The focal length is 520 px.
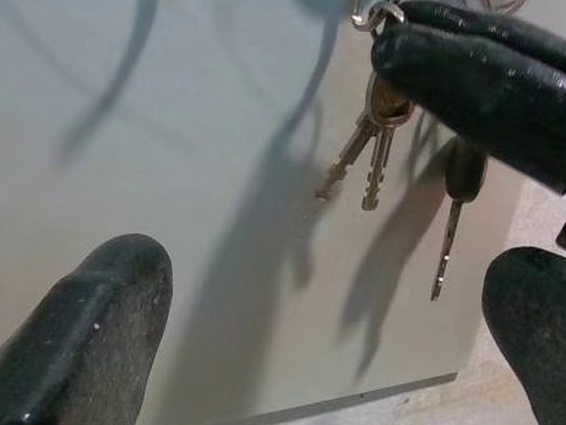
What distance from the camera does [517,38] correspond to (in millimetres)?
130

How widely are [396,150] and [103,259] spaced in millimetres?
146

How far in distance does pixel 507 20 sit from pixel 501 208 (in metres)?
0.14

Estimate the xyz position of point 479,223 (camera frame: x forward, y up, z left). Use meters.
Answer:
(0.245, -0.005, -0.095)

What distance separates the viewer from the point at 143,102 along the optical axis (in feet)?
0.51

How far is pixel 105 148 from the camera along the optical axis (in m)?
0.15

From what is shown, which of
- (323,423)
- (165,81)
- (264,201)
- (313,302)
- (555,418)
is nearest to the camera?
(555,418)

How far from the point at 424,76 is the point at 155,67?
7.8cm

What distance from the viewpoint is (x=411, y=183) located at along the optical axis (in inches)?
8.53

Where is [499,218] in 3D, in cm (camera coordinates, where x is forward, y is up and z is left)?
(25.2, -0.3, -10.7)

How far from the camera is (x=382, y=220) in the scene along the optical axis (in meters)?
0.22

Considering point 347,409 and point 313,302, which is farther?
point 347,409

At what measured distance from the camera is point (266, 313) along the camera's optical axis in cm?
20.4

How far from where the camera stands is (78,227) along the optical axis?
0.517ft

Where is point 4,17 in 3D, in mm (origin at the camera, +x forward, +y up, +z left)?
(132, 50, 71)

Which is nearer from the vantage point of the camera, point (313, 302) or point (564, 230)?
point (564, 230)

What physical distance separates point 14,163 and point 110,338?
0.10m

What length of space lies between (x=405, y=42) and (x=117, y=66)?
3.17 inches

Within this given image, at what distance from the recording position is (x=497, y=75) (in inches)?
4.80

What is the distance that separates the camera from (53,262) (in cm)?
15.7

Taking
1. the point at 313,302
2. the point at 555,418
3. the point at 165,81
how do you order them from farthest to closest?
the point at 313,302, the point at 165,81, the point at 555,418

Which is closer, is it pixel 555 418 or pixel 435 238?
pixel 555 418

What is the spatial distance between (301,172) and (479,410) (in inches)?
8.50
